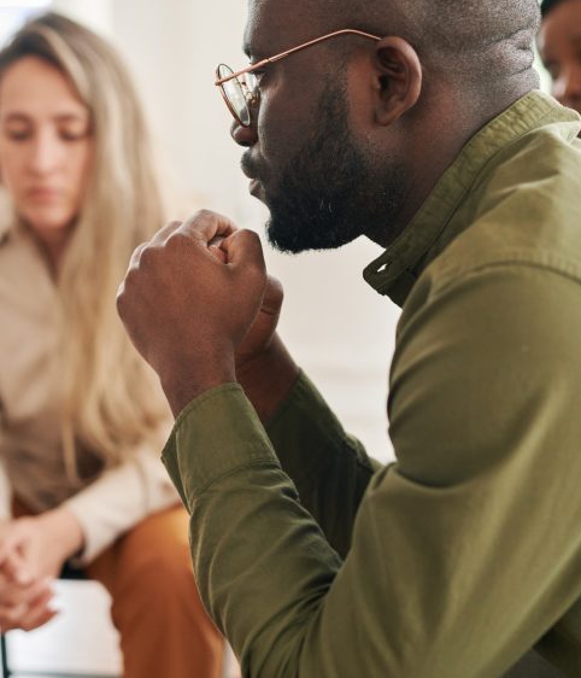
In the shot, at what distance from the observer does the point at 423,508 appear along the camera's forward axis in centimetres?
74

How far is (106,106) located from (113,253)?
0.84 feet

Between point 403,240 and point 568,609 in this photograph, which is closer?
point 568,609

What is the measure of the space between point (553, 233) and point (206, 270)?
1.08 feet

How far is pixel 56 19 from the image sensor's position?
6.87ft

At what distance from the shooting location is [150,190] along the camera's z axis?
2.05 meters

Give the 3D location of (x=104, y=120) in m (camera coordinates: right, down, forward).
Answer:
(-0.32, -0.38, 2.02)

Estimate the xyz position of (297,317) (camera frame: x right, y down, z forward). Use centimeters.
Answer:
(2, -6, 323)

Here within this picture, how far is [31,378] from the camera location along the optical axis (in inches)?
79.5

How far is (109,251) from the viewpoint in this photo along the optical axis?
78.8 inches

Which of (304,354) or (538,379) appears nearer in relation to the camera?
(538,379)

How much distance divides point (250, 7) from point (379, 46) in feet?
0.49

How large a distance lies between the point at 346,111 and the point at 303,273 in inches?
88.1

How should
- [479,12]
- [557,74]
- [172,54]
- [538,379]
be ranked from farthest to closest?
1. [172,54]
2. [557,74]
3. [479,12]
4. [538,379]

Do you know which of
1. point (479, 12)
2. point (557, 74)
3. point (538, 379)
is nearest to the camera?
point (538, 379)

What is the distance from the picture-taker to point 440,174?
0.96 metres

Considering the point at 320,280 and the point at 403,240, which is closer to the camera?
the point at 403,240

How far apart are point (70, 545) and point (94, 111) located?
0.75 meters

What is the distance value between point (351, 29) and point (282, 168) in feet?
0.43

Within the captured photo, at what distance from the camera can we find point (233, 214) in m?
2.91

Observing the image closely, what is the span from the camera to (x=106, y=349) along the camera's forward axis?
1.95 m

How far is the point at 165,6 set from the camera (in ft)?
10.4

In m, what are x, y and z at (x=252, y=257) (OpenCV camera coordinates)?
(-0.03, -0.07, 1.01)
